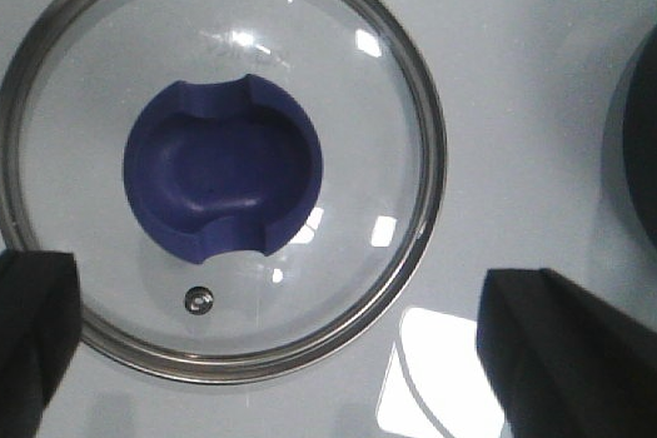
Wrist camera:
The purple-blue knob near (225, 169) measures 0.058m across.
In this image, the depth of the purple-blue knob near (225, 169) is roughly 0.192m.
